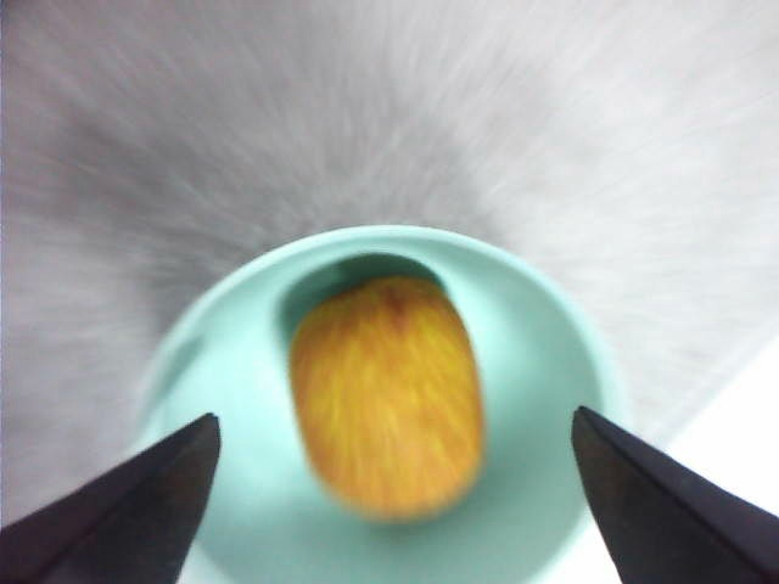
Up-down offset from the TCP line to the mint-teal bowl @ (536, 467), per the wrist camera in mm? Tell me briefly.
Shift 56 millimetres down to line up.
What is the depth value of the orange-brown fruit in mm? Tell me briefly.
142 millimetres from the camera.
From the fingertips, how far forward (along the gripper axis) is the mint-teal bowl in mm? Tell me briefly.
Around 57 millimetres to go.
